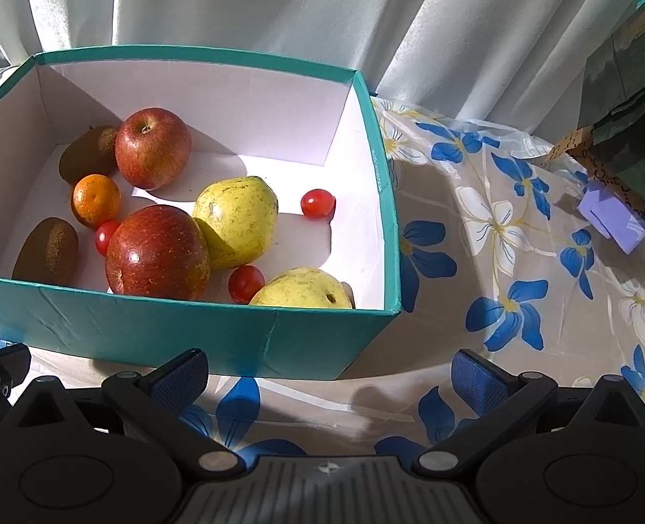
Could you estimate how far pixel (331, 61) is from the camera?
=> Maybe 16.3 inches.
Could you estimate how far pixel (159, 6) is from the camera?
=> Maybe 12.5 inches.
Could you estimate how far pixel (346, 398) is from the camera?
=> Maybe 9.4 inches.
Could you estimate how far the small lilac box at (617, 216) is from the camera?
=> Maybe 11.6 inches.
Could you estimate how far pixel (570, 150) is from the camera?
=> Maybe 12.0 inches.
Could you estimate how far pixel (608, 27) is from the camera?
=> Maybe 11.2 inches.
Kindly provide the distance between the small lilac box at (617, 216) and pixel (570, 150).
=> Straight line: 3.4 inches.
